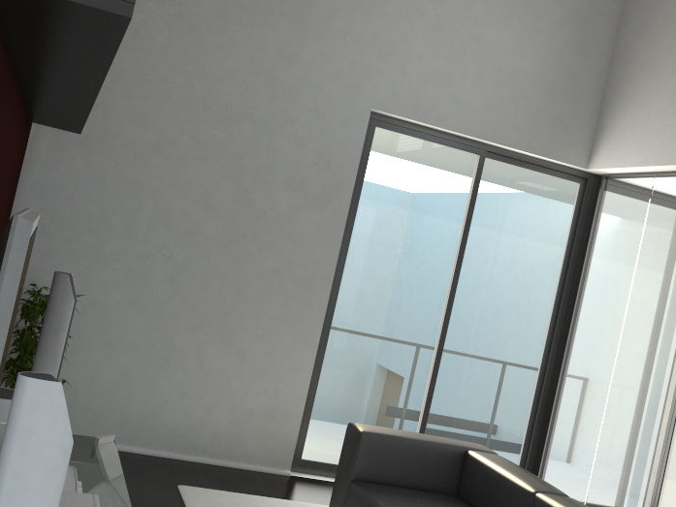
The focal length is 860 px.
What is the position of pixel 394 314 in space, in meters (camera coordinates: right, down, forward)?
(0.42, 0.46, 6.49)

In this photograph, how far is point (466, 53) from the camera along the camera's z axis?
6.43m

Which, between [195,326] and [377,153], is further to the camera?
[377,153]

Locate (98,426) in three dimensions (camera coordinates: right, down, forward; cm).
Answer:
(-161, 116, 575)

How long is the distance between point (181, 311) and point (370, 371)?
4.95ft

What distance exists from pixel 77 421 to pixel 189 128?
2104 millimetres

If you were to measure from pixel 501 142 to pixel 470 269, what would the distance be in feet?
3.30

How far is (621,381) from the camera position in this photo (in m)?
6.19

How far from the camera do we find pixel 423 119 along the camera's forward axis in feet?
20.8

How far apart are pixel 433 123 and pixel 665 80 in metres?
1.65

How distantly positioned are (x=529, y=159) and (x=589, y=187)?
0.59m

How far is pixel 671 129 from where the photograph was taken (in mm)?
5983

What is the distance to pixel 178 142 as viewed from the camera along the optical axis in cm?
579

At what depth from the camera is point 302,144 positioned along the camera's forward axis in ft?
19.9

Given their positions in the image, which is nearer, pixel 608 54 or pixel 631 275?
pixel 631 275

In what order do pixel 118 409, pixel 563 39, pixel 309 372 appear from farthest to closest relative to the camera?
1. pixel 563 39
2. pixel 309 372
3. pixel 118 409

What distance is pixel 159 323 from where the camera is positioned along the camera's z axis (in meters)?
5.83

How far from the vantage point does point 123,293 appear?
18.8 feet

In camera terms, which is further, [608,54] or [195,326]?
[608,54]

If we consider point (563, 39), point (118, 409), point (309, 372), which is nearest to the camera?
point (118, 409)

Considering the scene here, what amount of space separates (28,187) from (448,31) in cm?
320

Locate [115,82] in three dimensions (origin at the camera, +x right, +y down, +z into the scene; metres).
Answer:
(-1.48, -1.14, 5.63)

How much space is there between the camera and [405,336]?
6528mm
